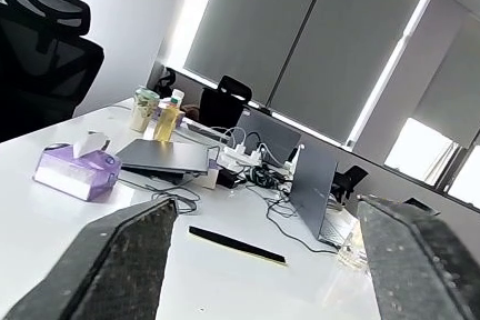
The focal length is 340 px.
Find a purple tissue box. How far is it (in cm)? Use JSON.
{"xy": [85, 178], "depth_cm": 58.0}
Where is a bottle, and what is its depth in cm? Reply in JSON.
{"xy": [169, 117], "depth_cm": 117.0}
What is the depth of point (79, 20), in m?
1.46
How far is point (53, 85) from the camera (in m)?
1.47
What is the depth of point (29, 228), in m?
0.46
